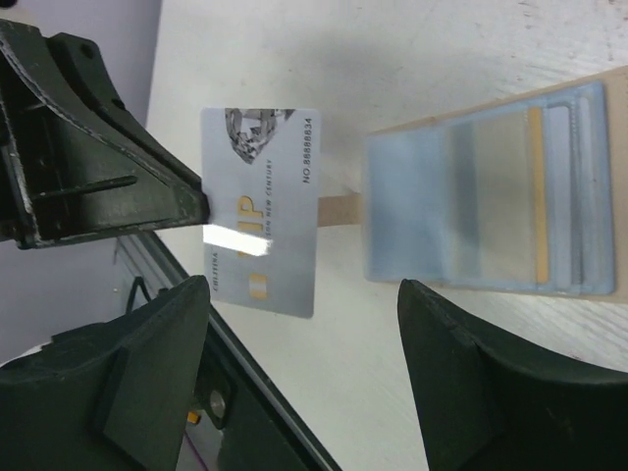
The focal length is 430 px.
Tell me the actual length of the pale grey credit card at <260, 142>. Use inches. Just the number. 3.3
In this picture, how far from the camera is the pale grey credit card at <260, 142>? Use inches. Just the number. 6.7
